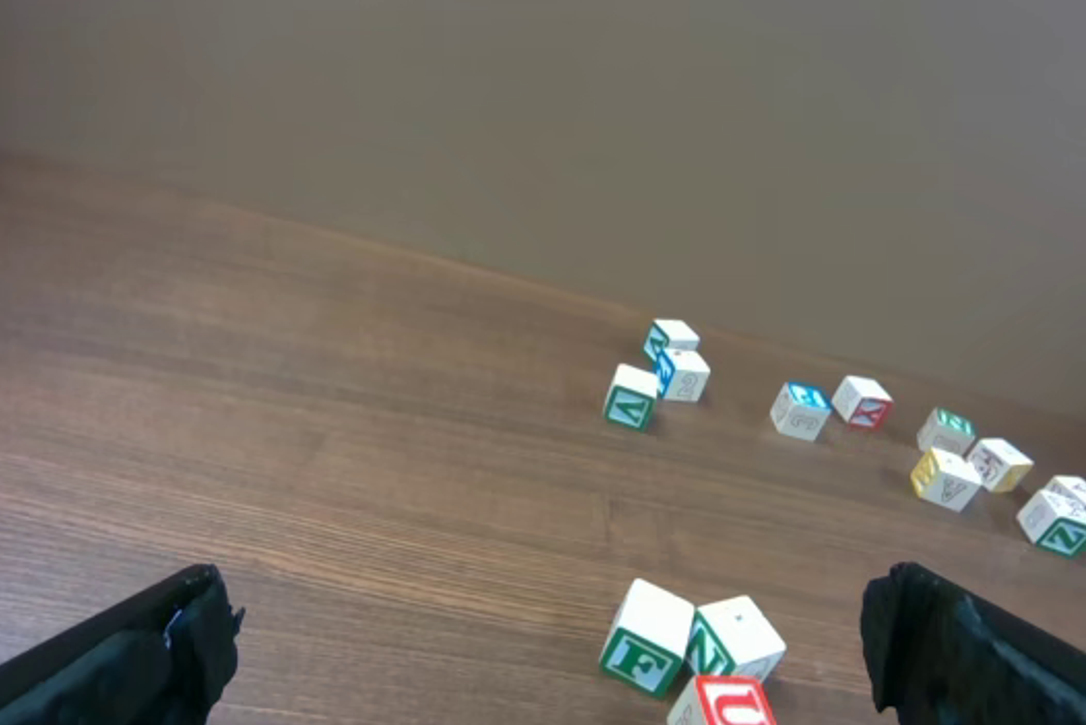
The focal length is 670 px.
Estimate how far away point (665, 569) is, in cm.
34.8
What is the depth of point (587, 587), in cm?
32.4
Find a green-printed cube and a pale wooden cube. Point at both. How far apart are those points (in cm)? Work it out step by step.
Green-printed cube: at (1060, 527), depth ≈ 45.7 cm
Pale wooden cube: at (1000, 463), depth ≈ 50.6 cm
Offset in the image plane ≈ 3.8 cm
Depth offset = 50.6 - 45.7 = 4.9 cm
Distance = √(offset in the image plane² + depth offset²) = √(3.8² + 4.9²) = 6.2 cm
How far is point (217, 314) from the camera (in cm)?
43.3
